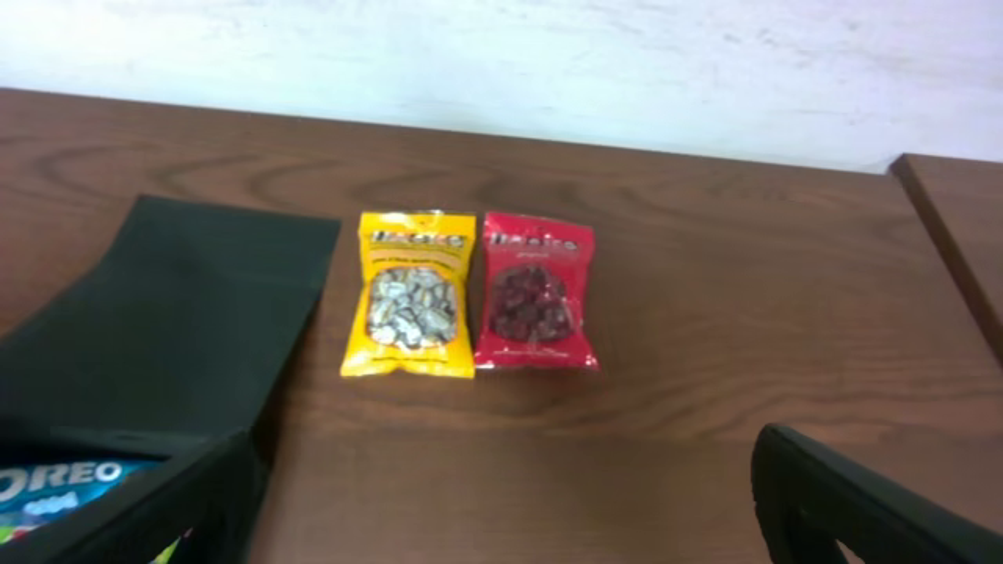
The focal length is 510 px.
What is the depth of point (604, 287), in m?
0.522
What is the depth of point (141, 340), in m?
0.387
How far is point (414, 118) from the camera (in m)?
0.619
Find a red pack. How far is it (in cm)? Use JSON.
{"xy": [538, 248], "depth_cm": 50.3}
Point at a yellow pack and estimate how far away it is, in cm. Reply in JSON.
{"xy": [409, 337], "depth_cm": 43.8}
